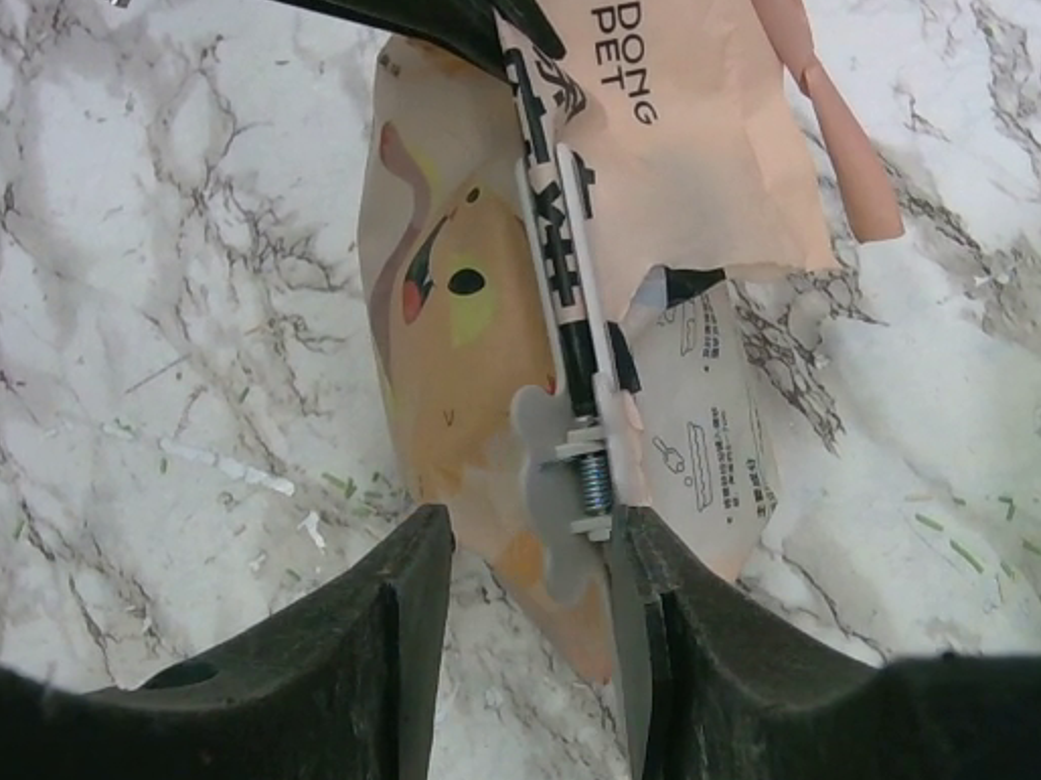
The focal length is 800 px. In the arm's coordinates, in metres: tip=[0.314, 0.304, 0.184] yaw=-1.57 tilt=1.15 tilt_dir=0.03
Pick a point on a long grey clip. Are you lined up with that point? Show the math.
Long grey clip: pixel (574, 426)
Where the gripper would land if lowered vertically: (546, 545)
Offset right in the image ≈ 0.008 m
Offset up in the image ≈ 0.024 m
Image right, in the arm's axes = (cos(yaw), sin(yaw)) = (cos(-1.57), sin(-1.57)) = (0.001, -1.000)
Image up, in the arm's axes = (-sin(yaw), cos(yaw)) = (1.000, 0.001)
Move = offset right · image right + offset up · image up = 0.008 · (0.001, -1.000) + 0.024 · (1.000, 0.001) = (0.024, -0.008) m
New position = tip + move = (0.314, 0.304) + (0.024, -0.008) = (0.338, 0.296) m
Length of the move = √(0.024² + (-0.008)²) = 0.025 m
Lined up (within 0.02 m)? 0.025 ≥ 0.02, so no
